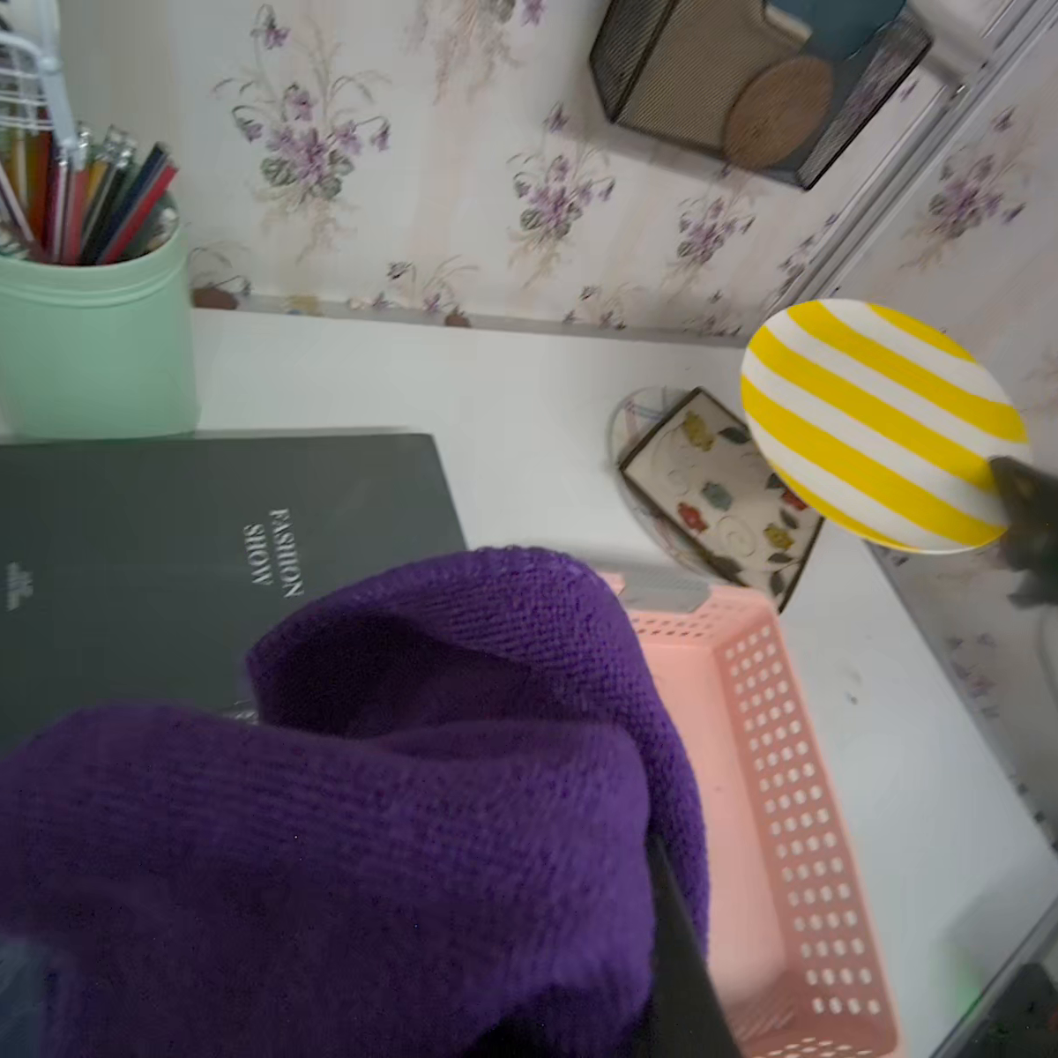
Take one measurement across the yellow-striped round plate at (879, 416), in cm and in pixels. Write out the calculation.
Physical size ≈ 22.7 cm
Opposite edges: (744, 359), (991, 476)
Apparent size = √((991 − 744)² + (476 − 359)²) = 273 px
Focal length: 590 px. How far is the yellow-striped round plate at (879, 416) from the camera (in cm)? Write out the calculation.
Distance from the camera = focal length × physical size ÷ apparent size = 590 × 22.7 ÷ 273 = 49.1 cm
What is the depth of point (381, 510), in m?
0.43
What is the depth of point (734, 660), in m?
0.52
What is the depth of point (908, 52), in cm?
53.1
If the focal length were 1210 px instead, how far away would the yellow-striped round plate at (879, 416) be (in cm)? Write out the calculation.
Distance from the camera = focal length × physical size ÷ apparent size = 1210 × 22.7 ÷ 273 = 100.6 cm
